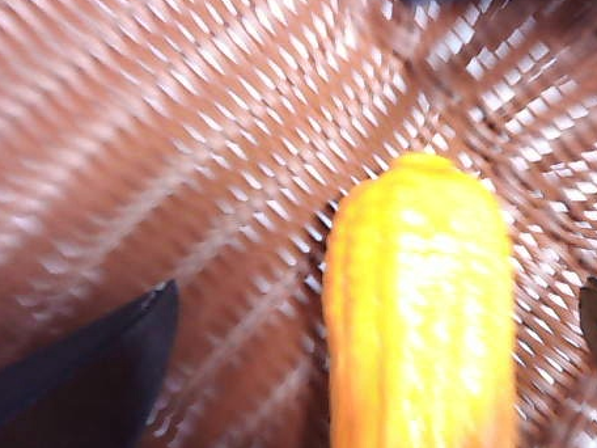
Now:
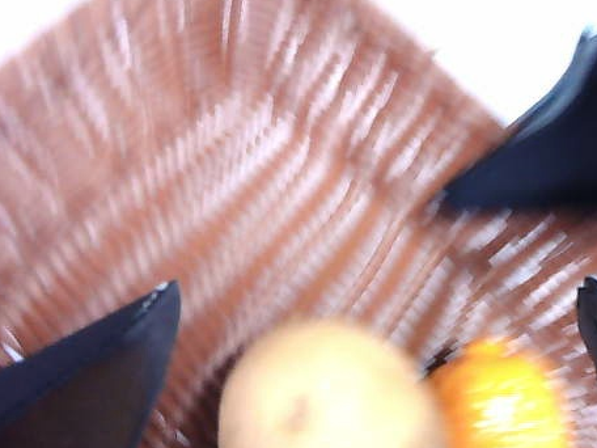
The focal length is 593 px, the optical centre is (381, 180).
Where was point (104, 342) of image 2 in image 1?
on the gripper
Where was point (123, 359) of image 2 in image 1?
on the gripper
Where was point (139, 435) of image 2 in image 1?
on the gripper
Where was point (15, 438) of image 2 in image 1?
on the gripper
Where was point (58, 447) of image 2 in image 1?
on the gripper
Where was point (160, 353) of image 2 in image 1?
on the gripper
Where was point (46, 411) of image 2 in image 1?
on the gripper
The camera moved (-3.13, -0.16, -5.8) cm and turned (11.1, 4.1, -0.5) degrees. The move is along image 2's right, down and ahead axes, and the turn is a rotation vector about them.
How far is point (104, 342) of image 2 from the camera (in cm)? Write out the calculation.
In image 1: it moves with the camera, so can't triangulate
Depth by eye ≈ 9.1 cm
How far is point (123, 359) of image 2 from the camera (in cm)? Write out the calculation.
In image 1: it moves with the camera, so can't triangulate
Depth by eye ≈ 9.3 cm
